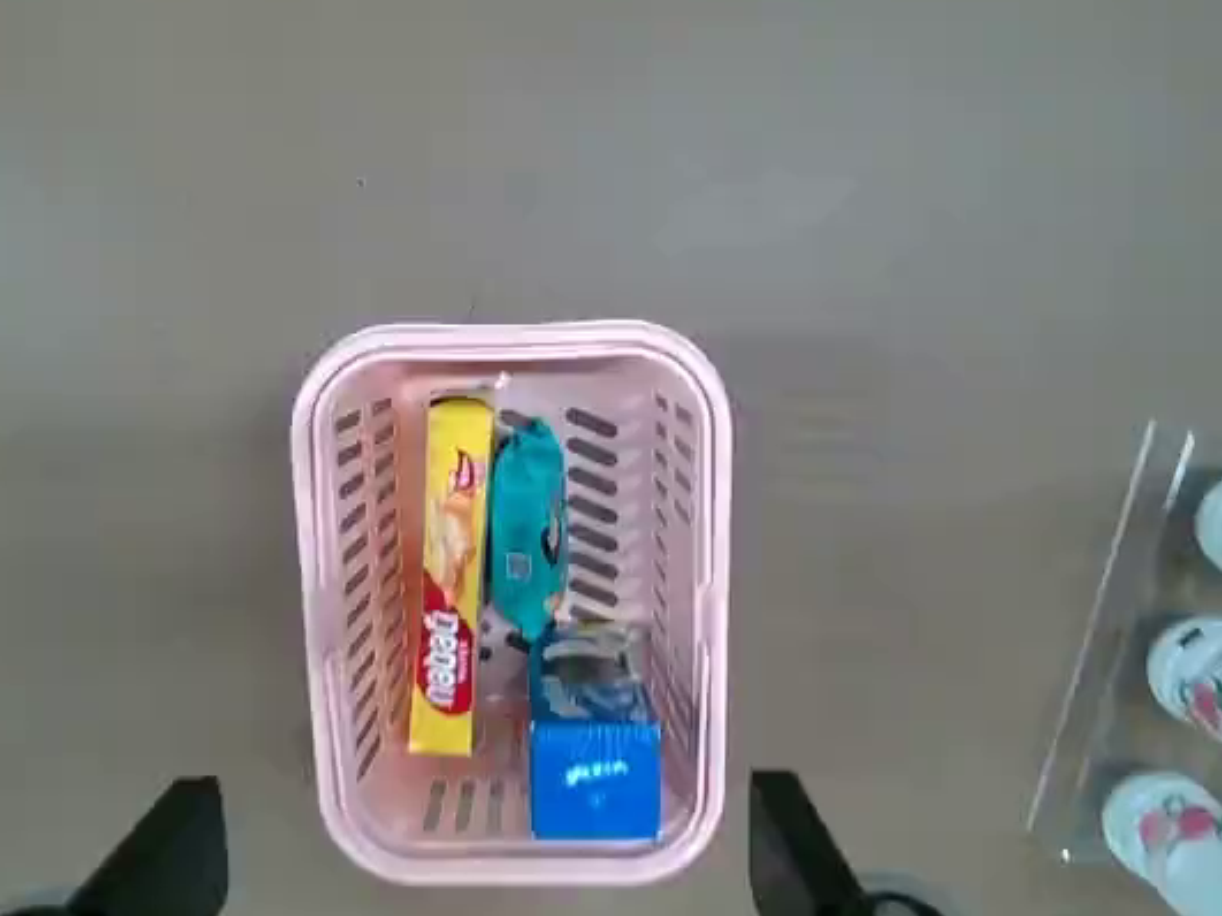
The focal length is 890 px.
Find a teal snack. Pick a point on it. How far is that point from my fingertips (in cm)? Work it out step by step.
Where the fingertips would meet: at (495, 779), depth ≈ 15.6 cm
Teal snack: at (528, 479), depth ≈ 50.8 cm
Ahead = object depth − fingertip depth = 50.8 − 15.6 = 35.2 cm
Right of the fingertips ≈ -0.1 cm
Down from the fingertips ≈ -4.7 cm
Total distance = √(ahead² + right² + down²) = √(35.2² + (-0.1)² + (-4.7)²) = 35.5 cm
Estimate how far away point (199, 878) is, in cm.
13.2
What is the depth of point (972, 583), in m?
0.564
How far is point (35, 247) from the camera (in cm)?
53.6
